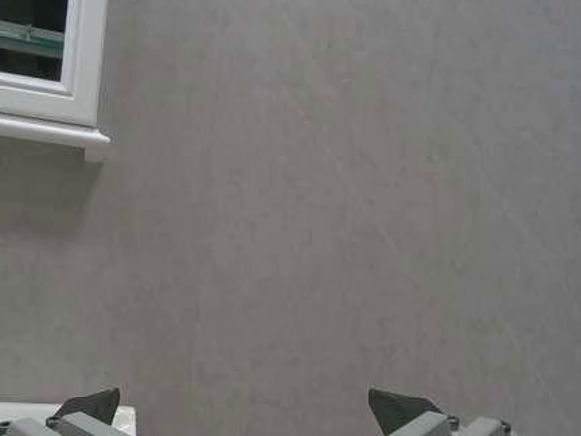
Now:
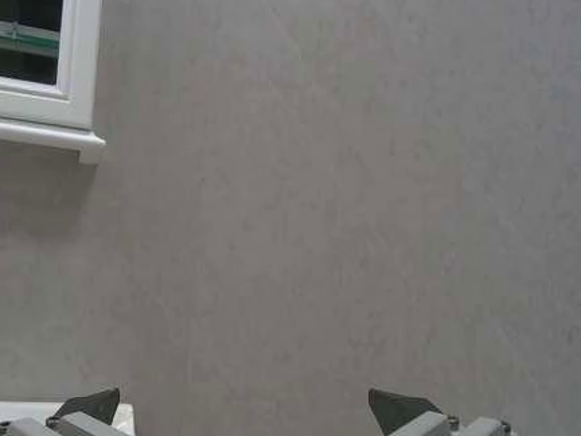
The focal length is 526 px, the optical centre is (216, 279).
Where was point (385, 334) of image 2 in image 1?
[394, 339]
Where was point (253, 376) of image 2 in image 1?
[259, 380]
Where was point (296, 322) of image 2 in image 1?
[303, 325]
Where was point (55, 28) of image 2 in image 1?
[62, 28]
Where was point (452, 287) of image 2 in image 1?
[464, 292]
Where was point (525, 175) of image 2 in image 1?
[540, 178]
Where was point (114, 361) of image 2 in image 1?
[117, 363]
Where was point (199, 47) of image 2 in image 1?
[207, 46]
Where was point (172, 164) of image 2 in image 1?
[179, 164]
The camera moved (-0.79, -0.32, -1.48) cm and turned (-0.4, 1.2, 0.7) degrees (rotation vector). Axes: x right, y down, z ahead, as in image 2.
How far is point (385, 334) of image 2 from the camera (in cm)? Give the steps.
Match in image 1: (394, 339)
Lens distortion: small
With the camera's turn undone = (394, 339) rotated by (0.4, -1.2, -0.7) degrees = (382, 333)
Shift in x = 382 - 385 = -3 px, too small to triangulate
Estimated depth: about 95.8 cm
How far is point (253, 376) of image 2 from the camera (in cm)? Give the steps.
Match in image 1: (259, 380)
Lens distortion: small
With the camera's turn undone = (259, 380) rotated by (0.4, -1.2, -0.7) degrees = (249, 376)
Shift in x = 249 - 253 = -4 px, too small to triangulate
Estimated depth: about 88.9 cm
